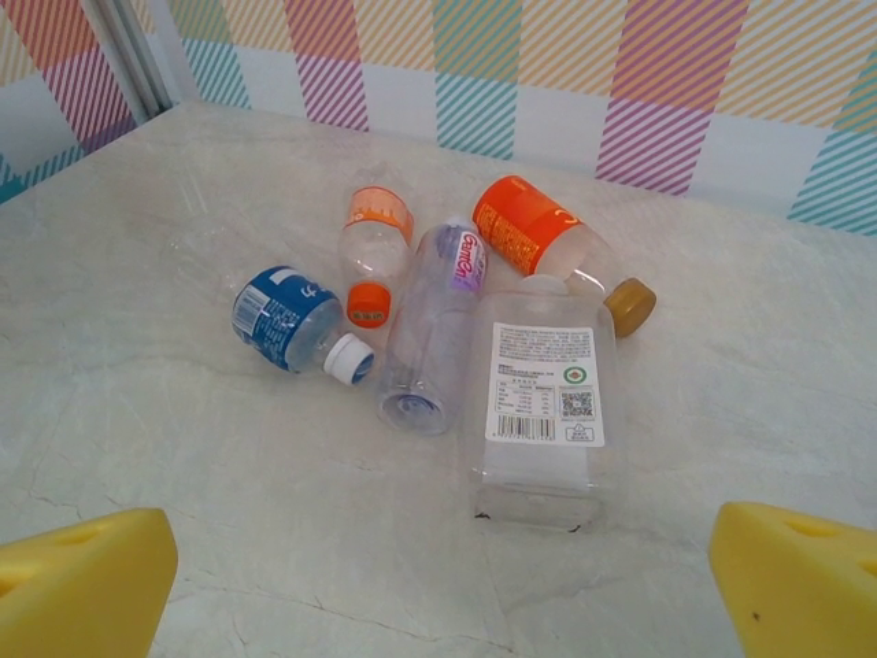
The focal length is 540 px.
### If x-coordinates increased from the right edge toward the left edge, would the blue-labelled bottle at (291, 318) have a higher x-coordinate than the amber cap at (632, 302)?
yes

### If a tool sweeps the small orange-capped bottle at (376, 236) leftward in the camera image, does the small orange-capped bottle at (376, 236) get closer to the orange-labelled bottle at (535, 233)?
no

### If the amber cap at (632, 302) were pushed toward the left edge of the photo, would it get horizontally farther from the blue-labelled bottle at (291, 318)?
no

